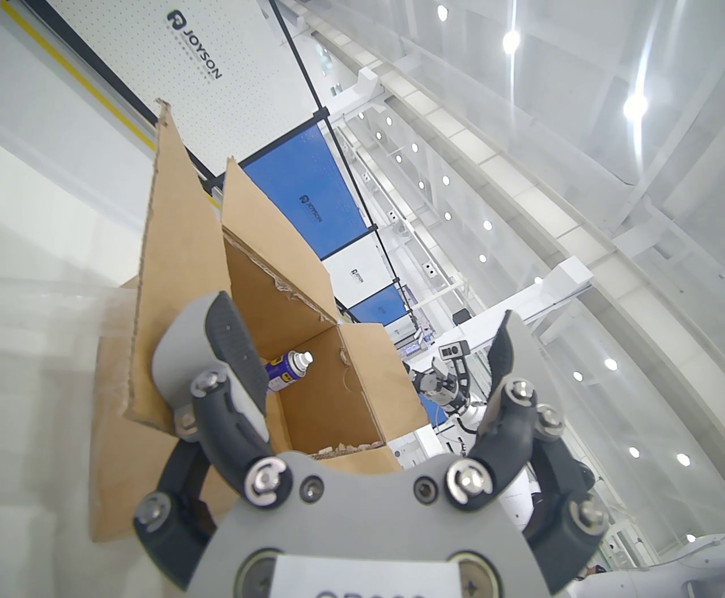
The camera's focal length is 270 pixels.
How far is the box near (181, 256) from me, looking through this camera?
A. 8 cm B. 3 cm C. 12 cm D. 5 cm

C.

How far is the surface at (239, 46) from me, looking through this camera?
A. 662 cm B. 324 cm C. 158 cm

C.

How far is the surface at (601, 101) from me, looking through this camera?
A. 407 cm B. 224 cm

A.

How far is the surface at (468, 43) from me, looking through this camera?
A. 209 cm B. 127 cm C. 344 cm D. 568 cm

D.

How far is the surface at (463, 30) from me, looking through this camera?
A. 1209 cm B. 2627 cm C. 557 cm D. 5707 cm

C.

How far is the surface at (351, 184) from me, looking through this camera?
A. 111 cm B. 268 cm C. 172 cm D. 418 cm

B.

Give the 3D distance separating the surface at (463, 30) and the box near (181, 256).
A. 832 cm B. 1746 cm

A.

